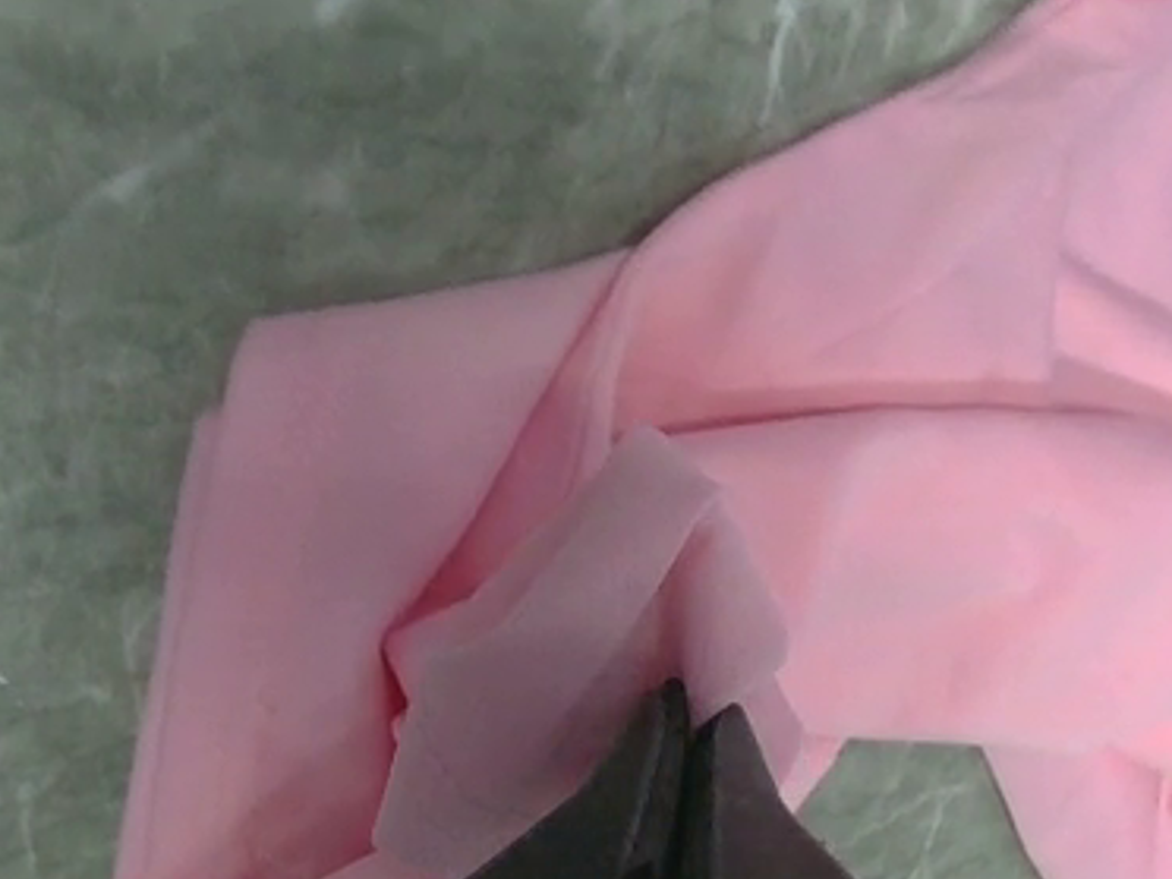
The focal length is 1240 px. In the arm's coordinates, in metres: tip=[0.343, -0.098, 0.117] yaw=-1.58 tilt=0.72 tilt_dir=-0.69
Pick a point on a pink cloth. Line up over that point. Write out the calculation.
Pink cloth: pixel (1107, 414)
Going straight down, the gripper lands at: (463, 512)
Error right in the image ≈ 0.141 m
Error up in the image ≈ 0.009 m
Image right, in the arm's axes = (cos(yaw), sin(yaw)) = (cos(-1.58), sin(-1.58)) = (-0.009, -1.000)
Image up, in the arm's axes = (-sin(yaw), cos(yaw)) = (1.000, -0.009)
Move = error right × image right + error up × image up = 0.141 × (-0.009, -1.000) + 0.009 × (1.000, -0.009) = (0.008, -0.141) m
Target = tip + move = (0.343, -0.098) + (0.008, -0.141) = (0.351, -0.239) m
Length of the move = √(0.008² + (-0.141)²) = 0.141 m
Lined up before moving (within 0.02 m)? 0.141 ≥ 0.02, so no
